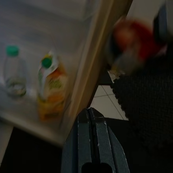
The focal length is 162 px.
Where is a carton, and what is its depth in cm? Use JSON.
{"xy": [51, 88], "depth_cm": 37.0}
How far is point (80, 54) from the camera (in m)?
0.359
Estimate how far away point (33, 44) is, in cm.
38.8
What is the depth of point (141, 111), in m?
1.001
